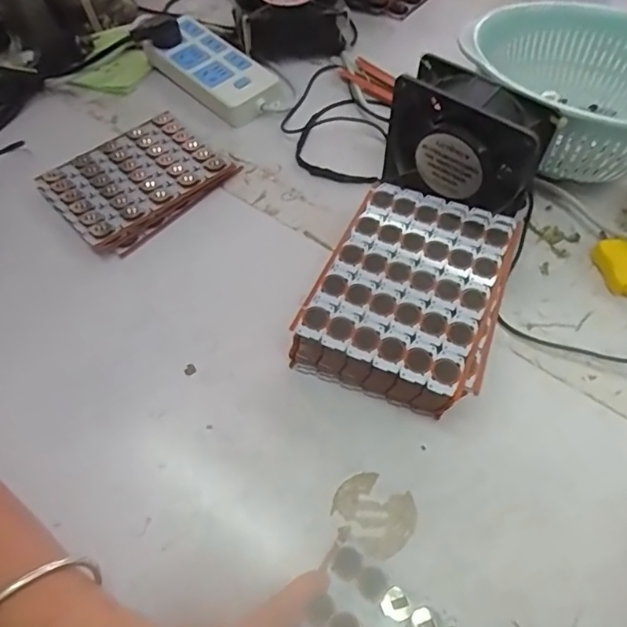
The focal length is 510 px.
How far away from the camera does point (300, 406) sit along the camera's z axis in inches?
14.86

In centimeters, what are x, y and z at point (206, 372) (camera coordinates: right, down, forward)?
(-8.1, 4.5, 38.9)

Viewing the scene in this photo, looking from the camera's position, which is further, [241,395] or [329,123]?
[329,123]

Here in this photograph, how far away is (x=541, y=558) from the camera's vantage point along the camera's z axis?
1.063 feet

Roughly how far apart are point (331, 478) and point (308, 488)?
0.057 ft

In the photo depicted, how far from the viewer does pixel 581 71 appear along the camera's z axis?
1.676 ft

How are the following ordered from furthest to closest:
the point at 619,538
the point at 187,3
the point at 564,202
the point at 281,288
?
the point at 187,3 > the point at 564,202 > the point at 281,288 > the point at 619,538

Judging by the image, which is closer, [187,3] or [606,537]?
[606,537]

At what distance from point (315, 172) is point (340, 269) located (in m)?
0.167

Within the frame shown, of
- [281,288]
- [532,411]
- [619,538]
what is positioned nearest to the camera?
[619,538]

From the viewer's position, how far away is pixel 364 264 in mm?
371

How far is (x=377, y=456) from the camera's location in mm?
356

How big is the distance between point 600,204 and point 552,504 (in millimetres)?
287

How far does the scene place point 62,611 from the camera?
25.7cm

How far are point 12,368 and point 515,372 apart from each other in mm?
385

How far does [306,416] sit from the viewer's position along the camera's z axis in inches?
14.70

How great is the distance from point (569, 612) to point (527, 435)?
109 millimetres

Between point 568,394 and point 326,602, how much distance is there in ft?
0.746

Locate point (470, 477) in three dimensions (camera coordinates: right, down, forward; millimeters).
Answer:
(107, 112, 352)

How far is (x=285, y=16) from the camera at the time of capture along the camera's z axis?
0.571m

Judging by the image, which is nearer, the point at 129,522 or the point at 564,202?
the point at 129,522

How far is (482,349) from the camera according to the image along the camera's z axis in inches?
13.27

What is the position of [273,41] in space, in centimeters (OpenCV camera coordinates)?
(-4.6, -31.4, 58.6)
